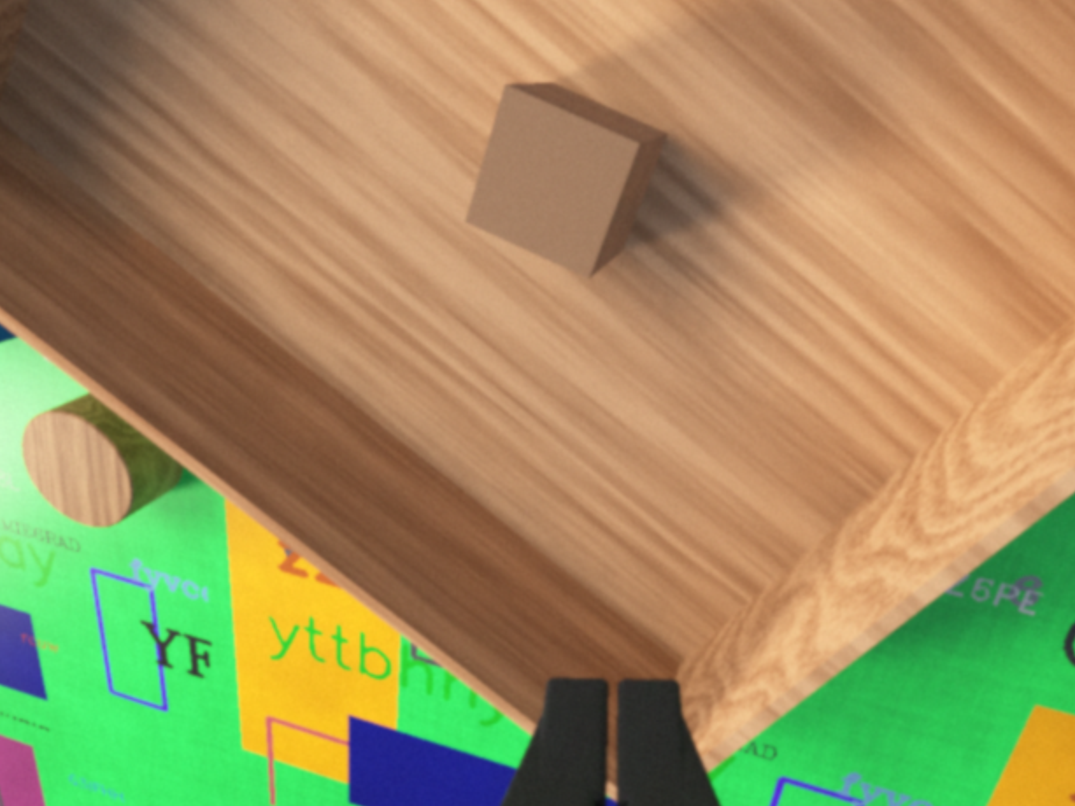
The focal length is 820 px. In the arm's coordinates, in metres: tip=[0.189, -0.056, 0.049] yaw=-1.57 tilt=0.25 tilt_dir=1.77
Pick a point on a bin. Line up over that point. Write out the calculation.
Bin: pixel (763, 333)
Where the gripper would land: (732, 374)
Error right in the picture ≈ 0.007 m
Error up in the picture ≈ 0.010 m
Picture right, in the arm's axes = (cos(yaw), sin(yaw)) = (cos(-1.57), sin(-1.57)) = (0.001, -1.000)
Picture up, in the arm's axes = (-sin(yaw), cos(yaw)) = (1.000, 0.001)
Move = error right * picture right + error up * picture up = 0.007 * (0.001, -1.000) + 0.010 * (1.000, 0.001) = (0.010, -0.007) m
Goal = tip + move = (0.189, -0.056) + (0.010, -0.007) = (0.199, -0.063) m
Distance to move = sqrt(0.010^2 + (-0.007)^2) = 0.012 m
Lined up before moving (within 0.02 m)? 0.012 < 0.02, so yes
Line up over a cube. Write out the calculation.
Cube: pixel (563, 176)
Where the gripper would land: (732, 374)
Error right in the picture ≈ -0.034 m
Error up in the picture ≈ 0.048 m
Picture right, in the arm's axes = (cos(yaw), sin(yaw)) = (cos(-1.57), sin(-1.57)) = (0.001, -1.000)
Picture up, in the arm's axes = (-sin(yaw), cos(yaw)) = (1.000, 0.001)
Move = error right * picture right + error up * picture up = -0.034 * (0.001, -1.000) + 0.048 * (1.000, 0.001) = (0.048, 0.034) m
Goal = tip + move = (0.189, -0.056) + (0.048, 0.034) = (0.237, -0.022) m
Distance to move = sqrt(0.048^2 + 0.034^2) = 0.059 m
Lined up before moving (within 0.02 m)? 0.059 >= 0.02, so no
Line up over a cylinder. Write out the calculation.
Cylinder: pixel (95, 463)
Where the gripper would land: (732, 374)
Error right in the picture ≈ -0.181 m
Error up in the picture ≈ -0.042 m
Picture right, in the arm's axes = (cos(yaw), sin(yaw)) = (cos(-1.57), sin(-1.57)) = (0.001, -1.000)
Picture up, in the arm's axes = (-sin(yaw), cos(yaw)) = (1.000, 0.001)
Move = error right * picture right + error up * picture up = -0.181 * (0.001, -1.000) + (-0.042) * (1.000, 0.001) = (-0.042, 0.181) m
Goal = tip + move = (0.189, -0.056) + (-0.042, 0.181) = (0.147, 0.125) m
Distance to move = sqrt((-0.042)^2 + 0.181^2) = 0.186 m
Lined up before moving (within 0.02 m)? 0.186 >= 0.02, so no
